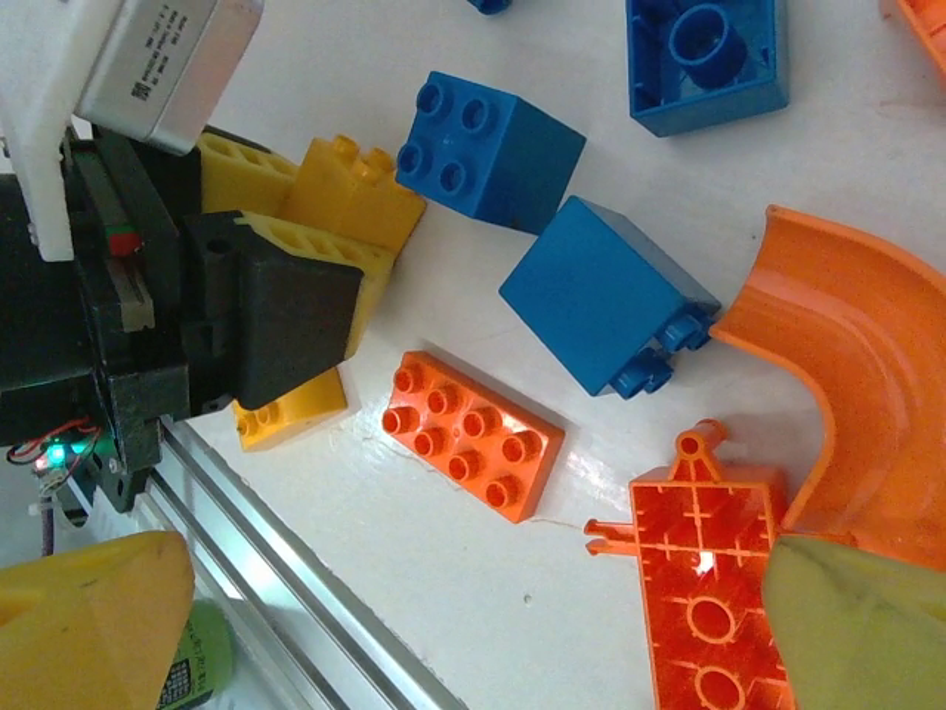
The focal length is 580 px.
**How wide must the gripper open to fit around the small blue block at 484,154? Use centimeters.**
3 centimeters

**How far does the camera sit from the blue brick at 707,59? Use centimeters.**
13 centimeters

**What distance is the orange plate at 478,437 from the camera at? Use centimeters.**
18 centimeters

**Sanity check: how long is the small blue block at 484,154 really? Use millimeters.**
48 millimeters

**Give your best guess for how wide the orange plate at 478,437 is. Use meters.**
0.03 meters

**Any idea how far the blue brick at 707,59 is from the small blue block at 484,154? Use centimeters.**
5 centimeters

